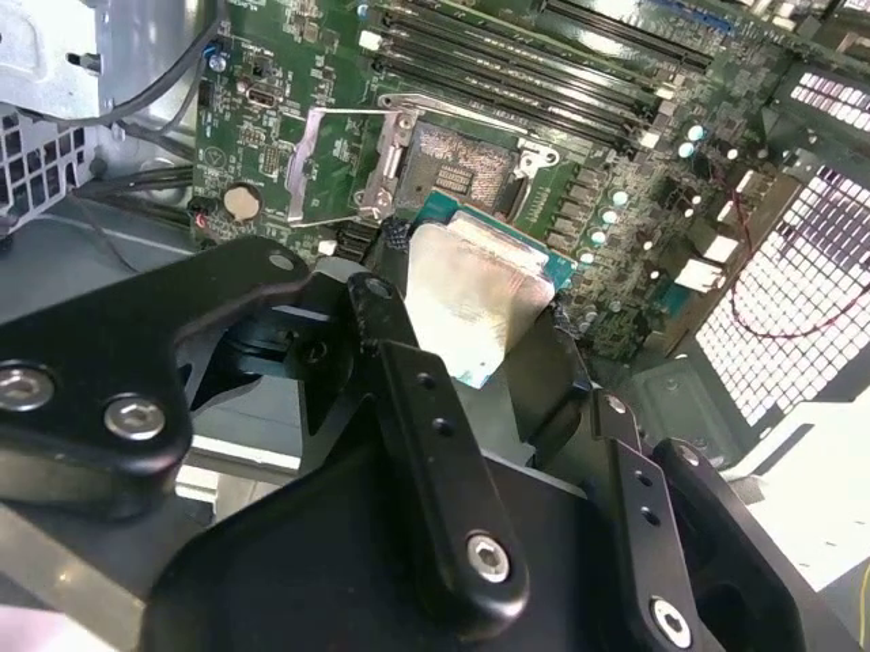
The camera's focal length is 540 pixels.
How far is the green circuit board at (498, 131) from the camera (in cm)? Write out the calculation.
Real size ≈ 29.4 cm
Edges: (221, 50), (752, 206)
Size in pixels = √((752 − 221)² + (206 − 50)²) = 553 px
Distance = focal length × real size ÷ size in pixels = 540 × 29.4 ÷ 553 = 28.7 cm
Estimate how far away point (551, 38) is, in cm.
24.7
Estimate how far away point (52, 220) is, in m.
0.31
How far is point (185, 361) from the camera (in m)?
0.08
